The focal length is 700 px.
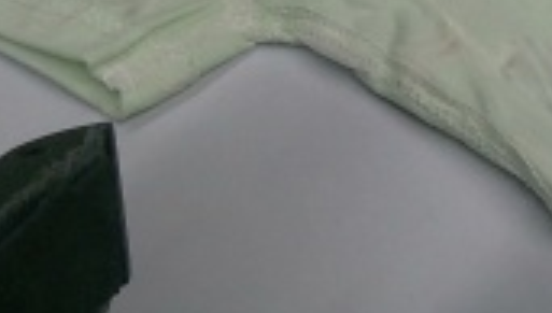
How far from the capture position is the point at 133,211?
0.513 feet

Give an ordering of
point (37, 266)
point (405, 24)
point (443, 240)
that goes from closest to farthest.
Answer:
1. point (37, 266)
2. point (443, 240)
3. point (405, 24)

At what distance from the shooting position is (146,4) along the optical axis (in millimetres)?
183

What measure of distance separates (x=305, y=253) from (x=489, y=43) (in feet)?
0.23

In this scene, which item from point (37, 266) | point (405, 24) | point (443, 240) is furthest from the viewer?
point (405, 24)

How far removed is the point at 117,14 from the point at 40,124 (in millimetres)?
33

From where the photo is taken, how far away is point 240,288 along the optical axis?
146 millimetres

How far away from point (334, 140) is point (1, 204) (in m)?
0.10

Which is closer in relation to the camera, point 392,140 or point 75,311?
point 75,311

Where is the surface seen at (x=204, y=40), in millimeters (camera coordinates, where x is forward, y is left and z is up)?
(177, 17, 29)

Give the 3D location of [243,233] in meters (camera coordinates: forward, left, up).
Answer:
(0.152, 0.006, -0.016)

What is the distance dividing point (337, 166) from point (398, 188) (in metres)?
0.01

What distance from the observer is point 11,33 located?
0.597 feet

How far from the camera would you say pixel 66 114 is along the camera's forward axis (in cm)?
17.0

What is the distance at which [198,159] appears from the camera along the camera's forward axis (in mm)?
162

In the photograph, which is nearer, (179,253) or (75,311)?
(75,311)

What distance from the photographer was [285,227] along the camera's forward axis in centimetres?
15.2

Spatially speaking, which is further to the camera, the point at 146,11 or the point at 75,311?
the point at 146,11

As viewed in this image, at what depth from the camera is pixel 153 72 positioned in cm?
17.2

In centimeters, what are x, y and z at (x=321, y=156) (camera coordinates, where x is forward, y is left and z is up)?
(16.1, -1.1, 0.0)

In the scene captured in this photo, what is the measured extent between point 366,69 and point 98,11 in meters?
0.07

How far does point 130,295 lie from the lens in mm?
147
